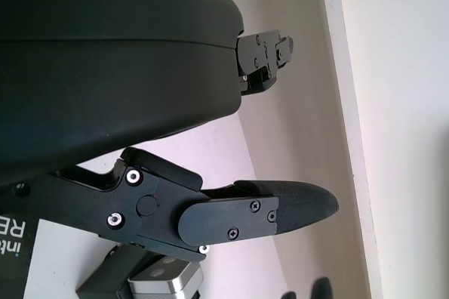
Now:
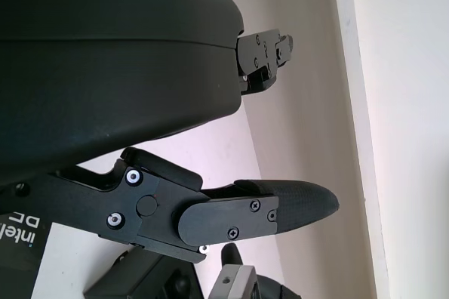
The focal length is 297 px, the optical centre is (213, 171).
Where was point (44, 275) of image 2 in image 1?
[35, 277]
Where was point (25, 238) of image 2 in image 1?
[11, 248]
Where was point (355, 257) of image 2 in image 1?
[345, 235]
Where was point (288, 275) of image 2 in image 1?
[281, 254]
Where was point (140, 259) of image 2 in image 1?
[129, 254]
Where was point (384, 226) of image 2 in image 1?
[372, 204]
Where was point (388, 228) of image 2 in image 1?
[375, 206]
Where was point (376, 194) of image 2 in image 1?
[363, 174]
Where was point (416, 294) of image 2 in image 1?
[403, 267]
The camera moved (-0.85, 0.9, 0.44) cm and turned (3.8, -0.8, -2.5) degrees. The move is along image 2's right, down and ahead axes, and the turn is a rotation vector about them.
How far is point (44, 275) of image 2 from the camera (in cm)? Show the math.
Same point in image 1: (35, 277)
Lens distortion: small
Corrected for the turn = (35, 277) rotated by (-3.8, 0.8, 2.5) degrees = (31, 291)
Parallax in y = 291 - 275 = 16 px
Pixels from centre = 291 - 171 = 120 px
Depth = (focal length * move down - pixels from centre * move ahead) / parallax = (297 * 0.9 - 120 * 0.44) / 16 = (267.3 - 52.8) / 16 = 214.5 / 16 = 13.4 cm
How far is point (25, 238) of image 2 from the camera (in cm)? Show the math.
Same point in image 1: (11, 248)
Lens distortion: small
Corrected for the turn = (11, 248) rotated by (-3.8, 0.8, 2.5) degrees = (10, 260)
Parallax in y = 260 - 238 = 22 px
Pixels from centre = 260 - 171 = 89 px
Depth = (focal length * move down - pixels from centre * move ahead) / parallax = (297 * 0.9 - 89 * 0.44) / 22 = (267.3 - 39.16) / 22 = 228.14 / 22 = 10.4 cm
